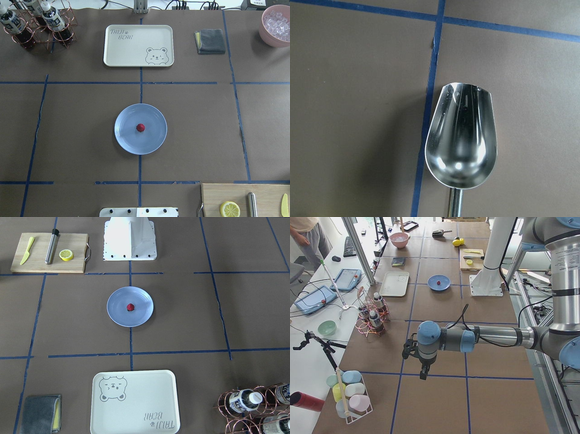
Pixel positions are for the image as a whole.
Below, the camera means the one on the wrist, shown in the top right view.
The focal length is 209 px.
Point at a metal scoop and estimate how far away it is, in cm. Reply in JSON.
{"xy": [462, 144], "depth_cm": 29.5}
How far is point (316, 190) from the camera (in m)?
0.313
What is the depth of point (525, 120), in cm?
32.4
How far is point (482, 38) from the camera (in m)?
0.319
